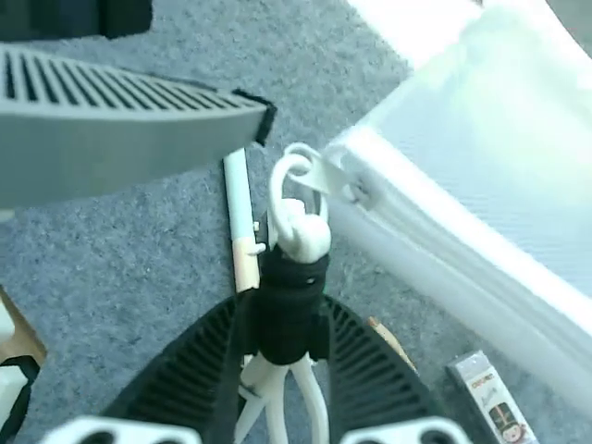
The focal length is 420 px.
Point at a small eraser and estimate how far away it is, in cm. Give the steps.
Position in the image: (474, 372)
Edges: (479, 413), (509, 393)
Apparent size = √((509 − 479)² + (413 − 393)²) = 36 px
Real size ≈ 1.7 cm
Distance from the camera = focal length × real size ÷ apparent size = 420 × 1.7 ÷ 36 = 19.8 cm
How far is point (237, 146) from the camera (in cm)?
10.1
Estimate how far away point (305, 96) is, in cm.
24.7
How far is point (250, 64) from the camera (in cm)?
25.2
